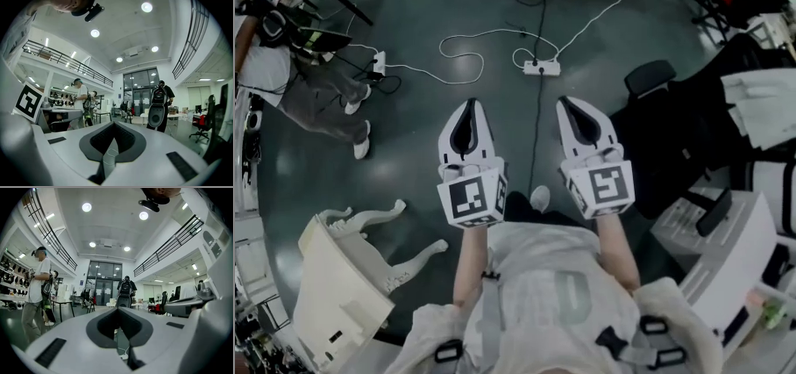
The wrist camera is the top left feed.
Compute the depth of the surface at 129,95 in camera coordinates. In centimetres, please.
Approximately 509.2 cm.
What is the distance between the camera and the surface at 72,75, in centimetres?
Approximately 252.6 cm.
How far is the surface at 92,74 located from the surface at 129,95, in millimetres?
Approximately 3680 mm.
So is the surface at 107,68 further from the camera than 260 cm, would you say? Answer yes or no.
Yes.
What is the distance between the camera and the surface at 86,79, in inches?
Approximately 128.4 in.
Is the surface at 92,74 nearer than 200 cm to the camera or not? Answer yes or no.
No.
